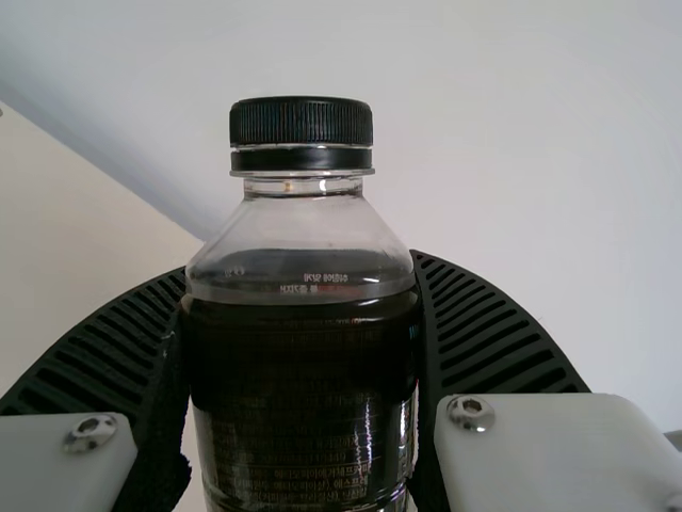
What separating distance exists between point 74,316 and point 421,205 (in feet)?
1.733

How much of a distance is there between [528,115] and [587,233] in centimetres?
26.2

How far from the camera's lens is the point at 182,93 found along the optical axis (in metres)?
0.565

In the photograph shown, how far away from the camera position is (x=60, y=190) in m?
0.486

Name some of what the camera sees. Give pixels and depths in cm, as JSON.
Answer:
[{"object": "bottle", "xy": [303, 395], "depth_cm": 8.9}]

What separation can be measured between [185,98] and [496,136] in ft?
1.501

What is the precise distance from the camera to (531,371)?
80 millimetres

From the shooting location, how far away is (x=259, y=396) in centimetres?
8.9

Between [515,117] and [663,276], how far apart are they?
48.2 centimetres

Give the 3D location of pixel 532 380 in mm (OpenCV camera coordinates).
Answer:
(36, 24, 77)

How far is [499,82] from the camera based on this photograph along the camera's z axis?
1.919ft

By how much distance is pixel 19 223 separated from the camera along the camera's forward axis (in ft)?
1.420

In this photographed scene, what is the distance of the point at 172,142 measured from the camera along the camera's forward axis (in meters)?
0.622

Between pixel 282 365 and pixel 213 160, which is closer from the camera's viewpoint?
pixel 282 365

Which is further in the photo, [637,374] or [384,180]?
[637,374]

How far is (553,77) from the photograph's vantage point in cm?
58.0

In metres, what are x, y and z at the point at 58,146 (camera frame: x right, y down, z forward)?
(-0.346, -0.126, 0.503)
